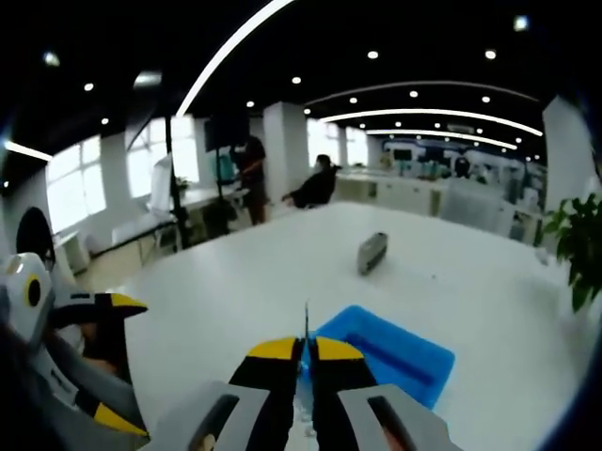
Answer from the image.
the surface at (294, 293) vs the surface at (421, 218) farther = surface at (421, 218)
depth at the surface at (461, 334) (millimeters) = 229
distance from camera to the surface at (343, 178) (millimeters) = 3044
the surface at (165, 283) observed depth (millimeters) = 434
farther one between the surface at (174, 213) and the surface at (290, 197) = surface at (290, 197)
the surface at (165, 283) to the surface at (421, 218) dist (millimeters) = 1016
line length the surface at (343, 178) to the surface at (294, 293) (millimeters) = 2931
